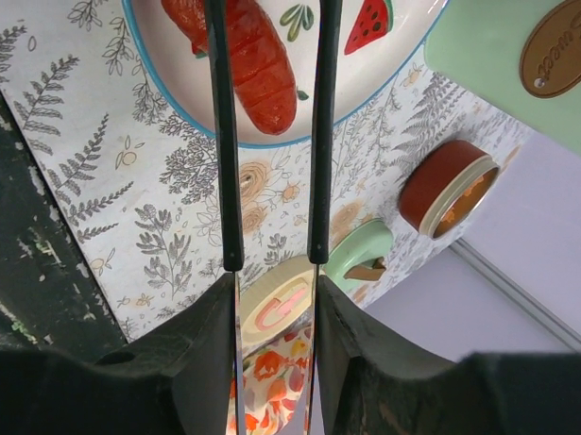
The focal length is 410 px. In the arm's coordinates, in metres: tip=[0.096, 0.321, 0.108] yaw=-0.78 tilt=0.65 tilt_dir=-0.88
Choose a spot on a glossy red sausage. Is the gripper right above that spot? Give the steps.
Glossy red sausage: pixel (263, 75)
Where the gripper would land: (147, 133)
Error right in the image ≈ 0.045 m
Error up in the image ≈ 0.032 m
Image right, in the arm's axes = (cos(yaw), sin(yaw)) = (cos(-0.78), sin(-0.78)) = (0.711, -0.703)
Image up, in the arm's axes = (-sin(yaw), cos(yaw)) = (0.703, 0.711)
Move = error right × image right + error up × image up = 0.045 × (0.711, -0.703) + 0.032 × (0.703, 0.711) = (0.054, -0.009) m
Target = tip + move = (0.096, 0.321) + (0.054, -0.009) = (0.150, 0.312) m
Length of the move = √(0.054² + (-0.009)²) = 0.055 m
Lined up (within 0.02 m)? 0.055 ≥ 0.02, so no
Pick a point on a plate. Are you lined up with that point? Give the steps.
Plate: pixel (368, 66)
Where the gripper would land: (147, 133)
Error right in the image ≈ 0.141 m
Error up in the image ≈ -0.013 m, after correcting for the viewing angle (in raw pixels, the point is above the landing spot)
Image right, in the arm's axes = (cos(yaw), sin(yaw)) = (cos(-0.78), sin(-0.78)) = (0.711, -0.703)
Image up, in the arm's axes = (-sin(yaw), cos(yaw)) = (0.703, 0.711)
Move = error right × image right + error up × image up = 0.141 × (0.711, -0.703) + (-0.013) × (0.703, 0.711) = (0.091, -0.108) m
Target = tip + move = (0.096, 0.321) + (0.091, -0.108) = (0.187, 0.213) m
Length of the move = √(0.091² + (-0.108)²) = 0.141 m
Lined up (within 0.02 m)? 0.141 ≥ 0.02, so no
